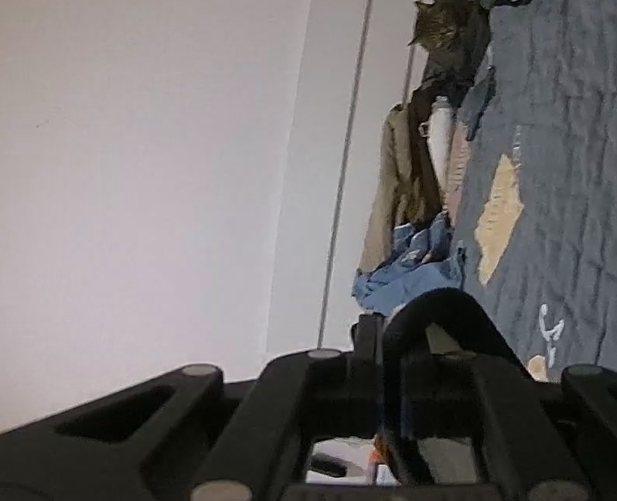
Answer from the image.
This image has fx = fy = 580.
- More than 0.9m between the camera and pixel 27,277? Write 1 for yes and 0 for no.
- 1
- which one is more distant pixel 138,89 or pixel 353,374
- pixel 138,89
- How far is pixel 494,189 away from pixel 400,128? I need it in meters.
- approx. 0.68m
